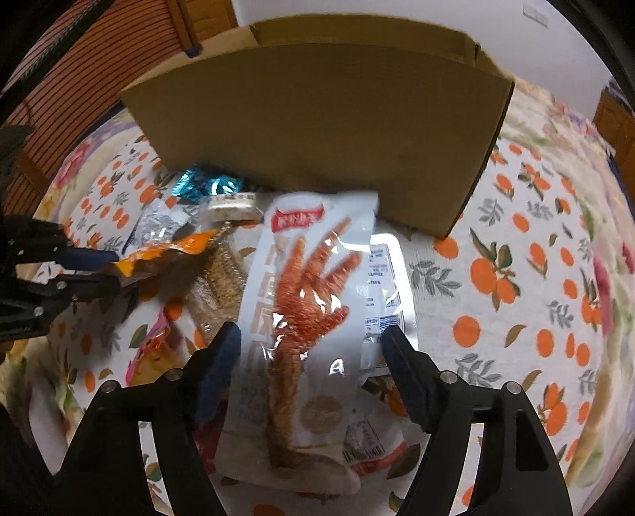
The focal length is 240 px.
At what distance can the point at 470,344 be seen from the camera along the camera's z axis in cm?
12.4

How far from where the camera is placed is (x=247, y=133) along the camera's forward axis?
0.489 feet

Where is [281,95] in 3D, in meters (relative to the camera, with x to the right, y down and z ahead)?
(-0.016, -0.092, 0.111)

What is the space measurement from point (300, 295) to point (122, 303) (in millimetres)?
171

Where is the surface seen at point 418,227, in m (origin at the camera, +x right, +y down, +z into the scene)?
(0.078, -0.026, 0.164)

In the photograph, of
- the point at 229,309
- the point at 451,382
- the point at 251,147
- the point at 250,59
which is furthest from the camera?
the point at 251,147

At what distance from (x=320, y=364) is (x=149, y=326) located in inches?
5.52

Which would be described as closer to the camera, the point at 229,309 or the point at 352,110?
the point at 352,110

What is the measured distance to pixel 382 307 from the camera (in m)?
0.134

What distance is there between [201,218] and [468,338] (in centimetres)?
21.9

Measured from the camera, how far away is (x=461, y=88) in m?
0.068

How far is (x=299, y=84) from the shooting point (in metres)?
0.101

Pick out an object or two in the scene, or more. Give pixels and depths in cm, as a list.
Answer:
- flat white pouch [387,278]: 14.2 cm
- white chicken-feet pack [306,301]: 12.2 cm
- cardboard box [317,131]: 12.7 cm

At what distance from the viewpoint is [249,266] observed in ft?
0.557

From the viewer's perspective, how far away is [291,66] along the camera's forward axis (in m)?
0.091

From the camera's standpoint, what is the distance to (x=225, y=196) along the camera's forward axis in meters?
0.187

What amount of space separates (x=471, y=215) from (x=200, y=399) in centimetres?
21.4

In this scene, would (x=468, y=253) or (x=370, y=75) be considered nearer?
(x=370, y=75)
